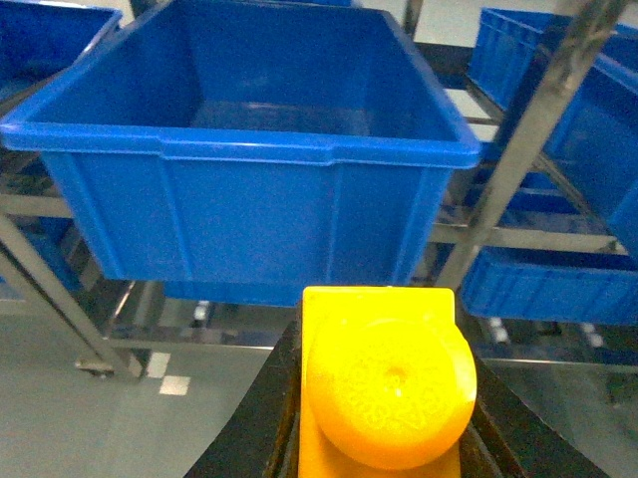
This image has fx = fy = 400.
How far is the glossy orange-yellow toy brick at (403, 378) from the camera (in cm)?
6.9
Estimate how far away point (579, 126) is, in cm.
60.2
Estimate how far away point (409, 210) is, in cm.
34.2
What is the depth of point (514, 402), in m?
0.07
